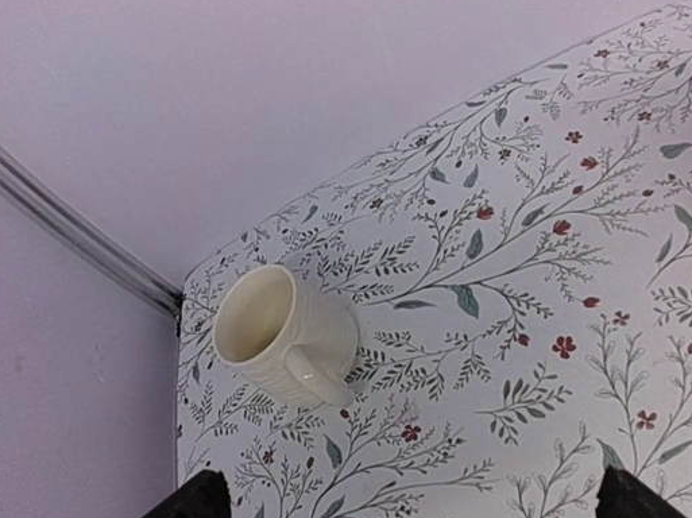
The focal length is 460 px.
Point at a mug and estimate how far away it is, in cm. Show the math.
Pixel: (270, 310)
Endpoints: (260, 388), (323, 298)
Size in pixels = √((323 - 260)² + (388 - 298)²) = 110 px
Physical size ≈ 8.8 cm
Depth = focal length · physical size / size in pixels = 460 · 8.8 / 110 = 36.8 cm
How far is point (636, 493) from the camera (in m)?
0.08
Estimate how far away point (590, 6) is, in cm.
45.3
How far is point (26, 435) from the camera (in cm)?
31.1
